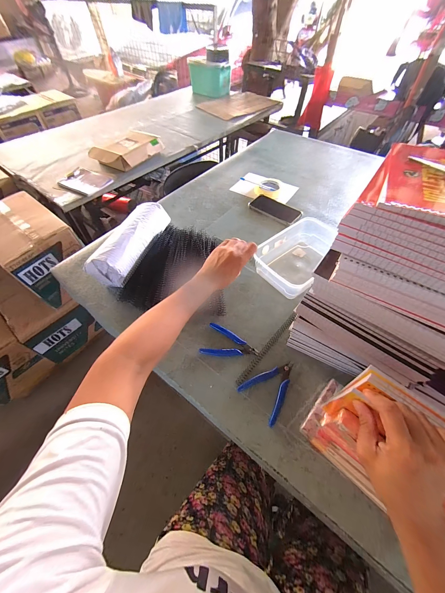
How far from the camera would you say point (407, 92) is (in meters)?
1.441

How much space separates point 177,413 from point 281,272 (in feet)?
3.282

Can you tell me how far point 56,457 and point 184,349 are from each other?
1.030 feet

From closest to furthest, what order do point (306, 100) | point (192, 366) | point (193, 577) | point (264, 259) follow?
point (193, 577) < point (192, 366) < point (264, 259) < point (306, 100)

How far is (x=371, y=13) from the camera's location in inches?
54.60

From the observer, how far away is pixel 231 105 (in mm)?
1896

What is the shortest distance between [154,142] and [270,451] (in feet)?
4.903

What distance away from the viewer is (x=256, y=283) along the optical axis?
0.600 metres

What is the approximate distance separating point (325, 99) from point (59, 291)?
2.200 m

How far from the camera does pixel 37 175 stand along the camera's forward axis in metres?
1.245

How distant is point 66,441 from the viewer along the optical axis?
0.205m

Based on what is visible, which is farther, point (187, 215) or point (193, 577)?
point (187, 215)

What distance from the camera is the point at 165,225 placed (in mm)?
665

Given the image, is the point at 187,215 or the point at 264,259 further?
the point at 187,215

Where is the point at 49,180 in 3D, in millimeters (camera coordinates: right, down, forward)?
(-908, -610, 1206)

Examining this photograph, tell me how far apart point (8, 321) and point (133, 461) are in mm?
919

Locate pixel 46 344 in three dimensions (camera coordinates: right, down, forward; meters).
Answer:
(-0.870, 0.238, 1.140)

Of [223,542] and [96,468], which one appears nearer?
[96,468]

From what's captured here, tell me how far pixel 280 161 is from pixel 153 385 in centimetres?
124.4

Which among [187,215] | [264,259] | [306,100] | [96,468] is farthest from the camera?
[306,100]

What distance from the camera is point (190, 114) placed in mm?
1842

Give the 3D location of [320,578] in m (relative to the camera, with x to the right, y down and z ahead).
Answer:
(0.179, 0.514, 0.419)

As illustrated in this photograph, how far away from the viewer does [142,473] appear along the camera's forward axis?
3.605ft
